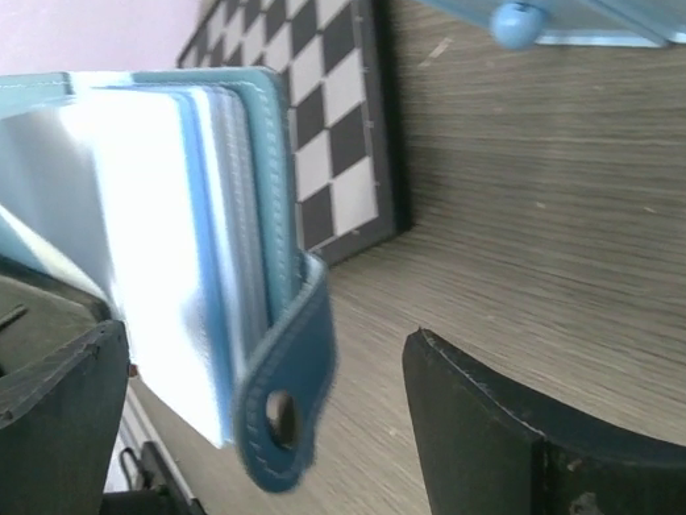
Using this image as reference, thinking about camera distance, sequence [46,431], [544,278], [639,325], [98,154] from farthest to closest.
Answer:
[544,278]
[639,325]
[98,154]
[46,431]

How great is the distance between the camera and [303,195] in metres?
0.364

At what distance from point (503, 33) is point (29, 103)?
6.71 inches

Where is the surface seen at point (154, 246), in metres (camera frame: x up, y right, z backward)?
(0.003, -0.051, -0.148)

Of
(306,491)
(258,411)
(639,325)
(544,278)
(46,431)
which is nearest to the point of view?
(46,431)

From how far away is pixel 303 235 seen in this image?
357 millimetres

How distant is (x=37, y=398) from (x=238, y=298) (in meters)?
0.059

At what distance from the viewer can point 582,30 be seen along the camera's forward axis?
23.1 cm

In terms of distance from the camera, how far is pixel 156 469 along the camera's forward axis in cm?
55.0

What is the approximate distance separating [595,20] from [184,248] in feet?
0.556

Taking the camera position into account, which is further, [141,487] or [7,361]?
[141,487]

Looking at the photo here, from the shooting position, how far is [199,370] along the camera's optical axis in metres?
0.149

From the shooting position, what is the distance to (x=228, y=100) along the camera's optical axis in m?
0.125

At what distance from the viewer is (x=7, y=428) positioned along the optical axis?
2.90 inches

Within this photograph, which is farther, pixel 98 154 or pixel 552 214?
pixel 552 214

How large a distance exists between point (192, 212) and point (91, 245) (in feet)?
0.205

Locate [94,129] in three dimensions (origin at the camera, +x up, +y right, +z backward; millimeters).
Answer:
(36, -69, -152)

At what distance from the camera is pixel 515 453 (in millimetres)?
81

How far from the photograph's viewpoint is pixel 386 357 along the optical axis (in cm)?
31.4

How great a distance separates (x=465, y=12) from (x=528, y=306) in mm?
124

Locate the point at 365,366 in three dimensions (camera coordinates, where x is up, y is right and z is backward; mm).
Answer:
(-63, 12, -327)

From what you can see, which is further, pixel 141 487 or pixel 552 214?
pixel 141 487

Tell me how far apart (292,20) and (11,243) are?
280 millimetres
